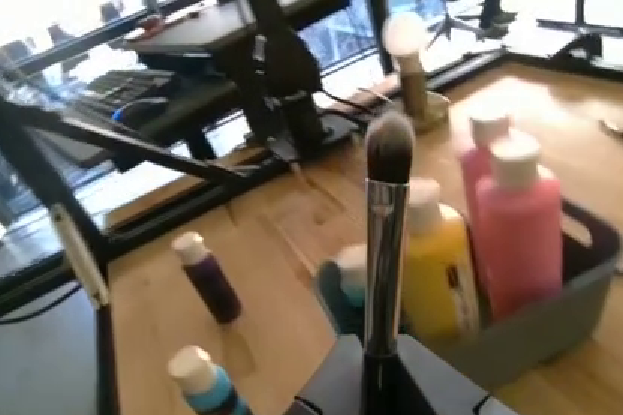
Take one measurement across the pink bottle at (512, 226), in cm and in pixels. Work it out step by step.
Physical size ~ 5.0 cm
Edges: (476, 226), (559, 226)
Size in the image = 559 - 476 = 83 px
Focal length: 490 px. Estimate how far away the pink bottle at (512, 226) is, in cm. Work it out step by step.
Depth = focal length * physical size / size in the image = 490 * 5.0 / 83 = 29.5 cm
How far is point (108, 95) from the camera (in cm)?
112.7
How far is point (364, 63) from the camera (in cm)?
342.7
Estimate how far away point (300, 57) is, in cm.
67.7
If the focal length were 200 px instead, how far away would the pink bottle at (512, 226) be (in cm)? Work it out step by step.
Depth = focal length * physical size / size in the image = 200 * 5.0 / 83 = 12.0 cm
